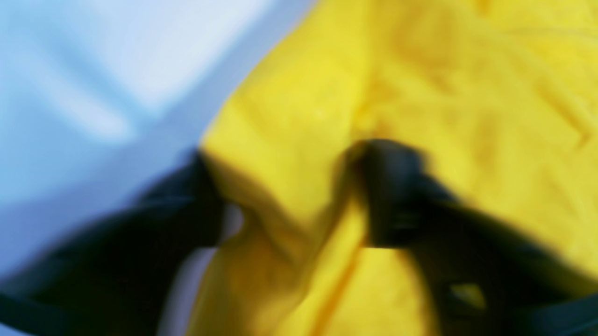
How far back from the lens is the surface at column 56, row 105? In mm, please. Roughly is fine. approx. 103 millimetres
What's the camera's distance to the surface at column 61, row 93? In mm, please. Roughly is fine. approx. 104 millimetres
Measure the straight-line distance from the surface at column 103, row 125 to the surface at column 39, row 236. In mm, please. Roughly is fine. approx. 53 millimetres
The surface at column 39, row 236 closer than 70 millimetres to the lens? no
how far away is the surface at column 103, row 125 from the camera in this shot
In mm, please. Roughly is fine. approx. 105 millimetres
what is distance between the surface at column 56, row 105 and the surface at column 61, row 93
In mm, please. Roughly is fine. approx. 5 millimetres
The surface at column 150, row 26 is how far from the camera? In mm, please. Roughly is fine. approx. 108 millimetres
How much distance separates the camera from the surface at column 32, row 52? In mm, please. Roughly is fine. approx. 103 millimetres
